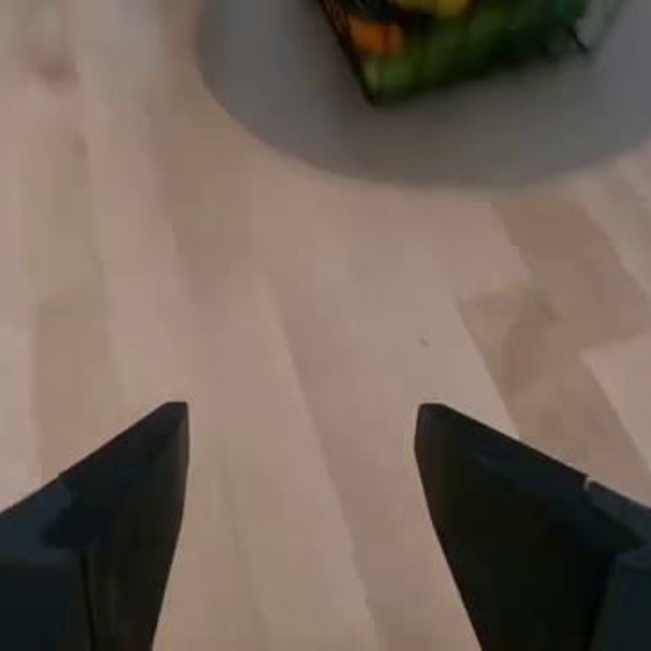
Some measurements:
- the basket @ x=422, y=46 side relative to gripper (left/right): right
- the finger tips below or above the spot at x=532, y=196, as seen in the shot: below
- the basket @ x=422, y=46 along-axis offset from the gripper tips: 0.306 m
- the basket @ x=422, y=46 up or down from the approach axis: up
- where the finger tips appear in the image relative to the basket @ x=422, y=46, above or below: below
